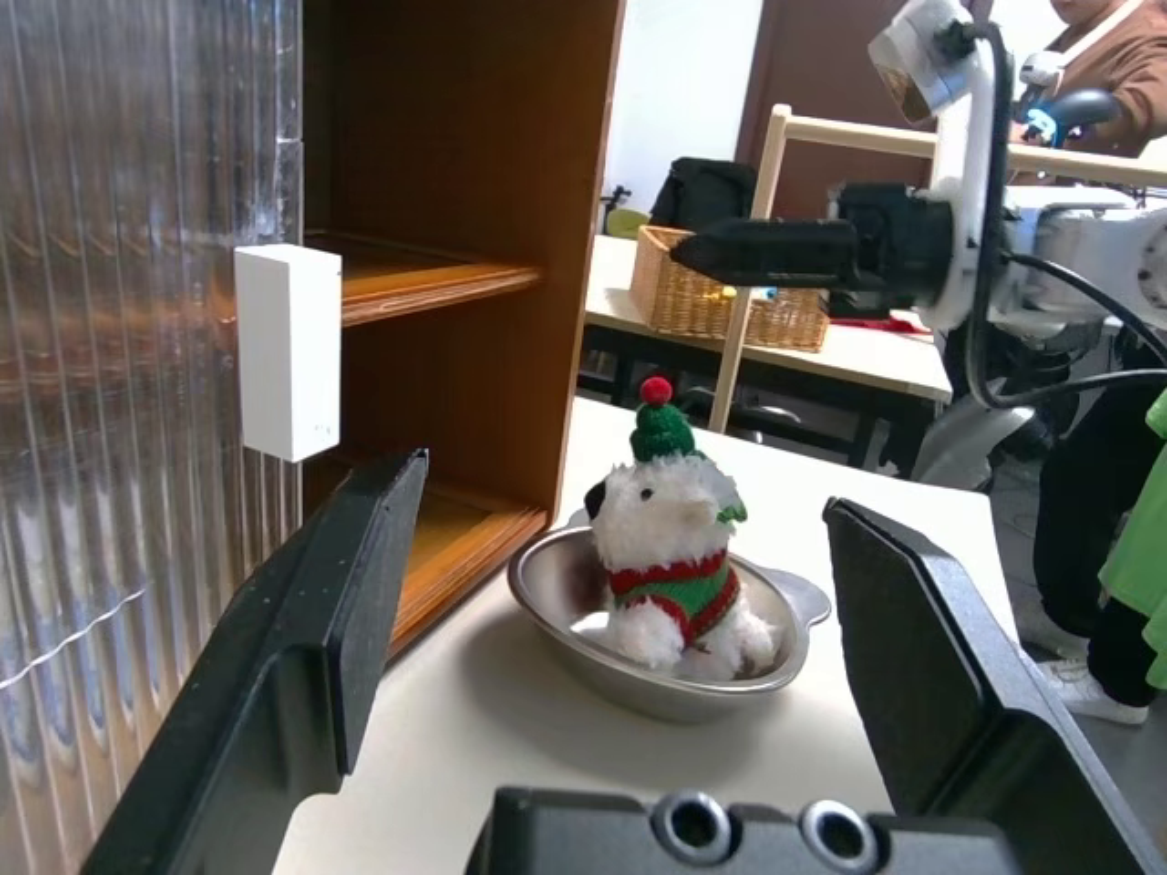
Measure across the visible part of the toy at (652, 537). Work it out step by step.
Actual span ≈ 7.1 cm
Endpoints: (598, 551), (744, 514)
Span in pixels = sqrt((744 - 598)^2 + (551 - 514)^2) = 151 px
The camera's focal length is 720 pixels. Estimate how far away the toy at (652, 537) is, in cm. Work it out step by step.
Distance = focal length * actual span / span in pixels = 720 * 7.1 / 151 = 33.9 cm
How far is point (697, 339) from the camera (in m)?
1.15
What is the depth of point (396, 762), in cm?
29.9
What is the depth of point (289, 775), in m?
0.07
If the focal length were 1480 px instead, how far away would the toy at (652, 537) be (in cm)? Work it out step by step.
Distance = focal length * actual span / span in pixels = 1480 * 7.1 / 151 = 69.6 cm
